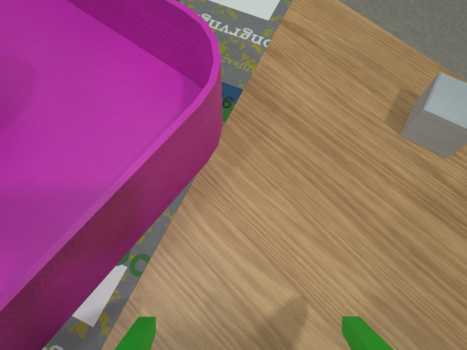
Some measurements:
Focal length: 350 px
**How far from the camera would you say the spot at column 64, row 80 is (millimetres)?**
Somewhere near 244 mm.

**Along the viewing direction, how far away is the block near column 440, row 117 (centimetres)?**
About 20.4 cm.

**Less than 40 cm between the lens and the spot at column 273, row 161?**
Yes

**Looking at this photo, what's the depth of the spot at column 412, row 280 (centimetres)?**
Estimated at 19.6 cm.

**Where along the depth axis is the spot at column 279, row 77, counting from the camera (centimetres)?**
25.3 cm, roughly.

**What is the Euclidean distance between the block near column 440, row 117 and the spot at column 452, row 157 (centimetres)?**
Just about 4.0 cm.

